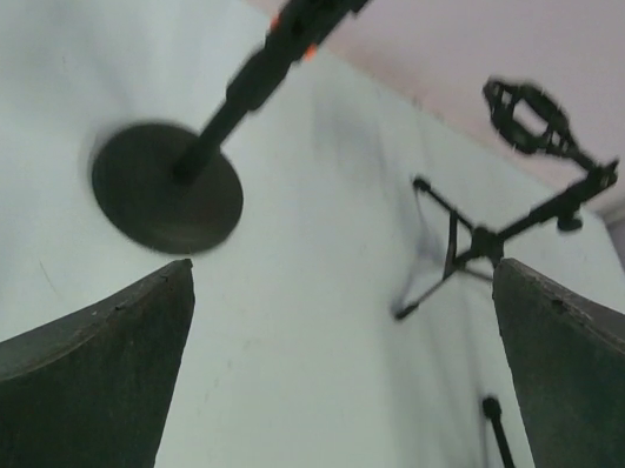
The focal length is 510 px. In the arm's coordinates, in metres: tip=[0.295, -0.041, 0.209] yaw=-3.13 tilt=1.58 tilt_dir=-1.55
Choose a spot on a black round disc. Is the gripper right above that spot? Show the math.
Black round disc: at (177, 218)
Where the gripper would land: (119, 439)
Offset right in the image ~ -0.006 m (measured in the arm's xy plane; from this camera angle, the point appears right of the landing spot)
Offset up in the image ~ 0.143 m
Image right, in the arm's axes = (cos(yaw), sin(yaw)) = (cos(-3.13), sin(-3.13)) = (-1.000, -0.012)
Image up, in the arm's axes = (-sin(yaw), cos(yaw)) = (0.012, -1.000)
Move = offset right * image right + offset up * image up = -0.006 * (-1.000, -0.012) + 0.143 * (0.012, -1.000) = (0.008, -0.143) m
New position = tip + move = (0.295, -0.041) + (0.008, -0.143) = (0.303, -0.184) m
Distance to move = sqrt(0.008**2 + (-0.143)**2) = 0.143 m
Lined up (within 0.02 m)? 0.143 >= 0.02, so no
